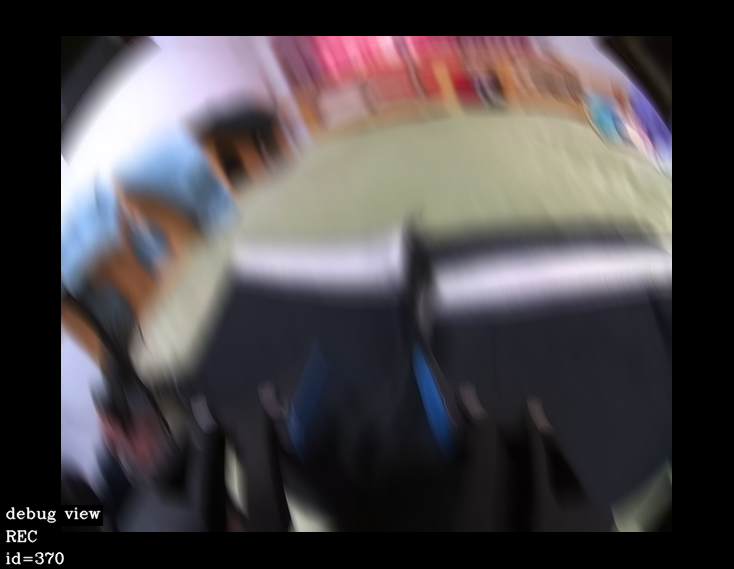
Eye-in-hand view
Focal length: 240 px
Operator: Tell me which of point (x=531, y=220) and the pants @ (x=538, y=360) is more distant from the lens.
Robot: point (x=531, y=220)
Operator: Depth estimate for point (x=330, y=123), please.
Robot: around 86.8 cm
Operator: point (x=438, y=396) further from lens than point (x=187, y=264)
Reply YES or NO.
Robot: NO
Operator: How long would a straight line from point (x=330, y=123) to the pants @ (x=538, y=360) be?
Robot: around 116.9 cm
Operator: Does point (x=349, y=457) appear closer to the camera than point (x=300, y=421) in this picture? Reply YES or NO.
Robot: NO
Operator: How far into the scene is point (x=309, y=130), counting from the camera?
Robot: around 90.9 cm
